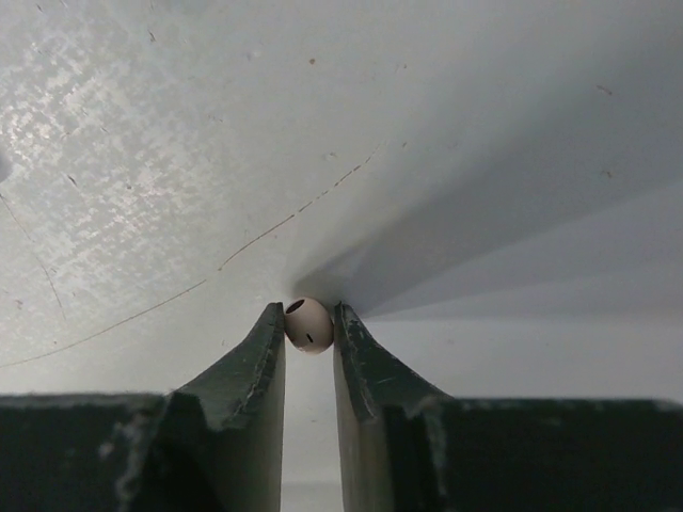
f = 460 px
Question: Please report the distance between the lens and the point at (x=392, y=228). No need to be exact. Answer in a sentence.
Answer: I'd estimate 12 cm.

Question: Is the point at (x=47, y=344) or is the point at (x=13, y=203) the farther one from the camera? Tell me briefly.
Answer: The point at (x=47, y=344), I'd say.

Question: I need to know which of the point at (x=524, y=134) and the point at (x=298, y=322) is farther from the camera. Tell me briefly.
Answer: Probably the point at (x=298, y=322).

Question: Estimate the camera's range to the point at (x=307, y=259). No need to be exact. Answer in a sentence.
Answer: That's 14 cm.

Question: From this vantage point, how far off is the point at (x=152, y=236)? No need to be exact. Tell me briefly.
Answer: About 14 cm from the camera.

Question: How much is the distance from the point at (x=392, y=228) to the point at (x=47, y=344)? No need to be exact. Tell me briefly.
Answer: ~19 cm

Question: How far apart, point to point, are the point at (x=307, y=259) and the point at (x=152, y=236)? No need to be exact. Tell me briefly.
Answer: Somewhere around 5 cm.

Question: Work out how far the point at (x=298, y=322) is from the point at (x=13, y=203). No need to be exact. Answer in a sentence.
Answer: I'd say 10 cm.

